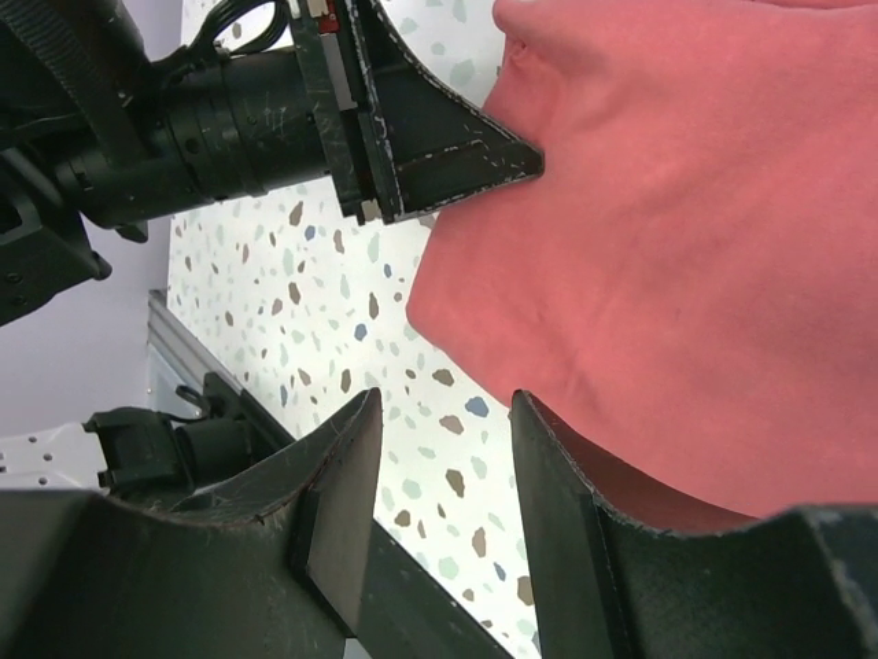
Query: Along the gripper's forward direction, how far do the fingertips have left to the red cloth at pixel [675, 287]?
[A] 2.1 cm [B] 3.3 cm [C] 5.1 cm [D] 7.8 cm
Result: [D] 7.8 cm
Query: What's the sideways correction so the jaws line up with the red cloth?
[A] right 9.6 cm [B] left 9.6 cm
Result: [A] right 9.6 cm
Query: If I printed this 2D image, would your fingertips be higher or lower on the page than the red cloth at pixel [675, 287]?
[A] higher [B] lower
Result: [B] lower
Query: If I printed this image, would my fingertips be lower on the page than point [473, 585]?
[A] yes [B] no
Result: [B] no
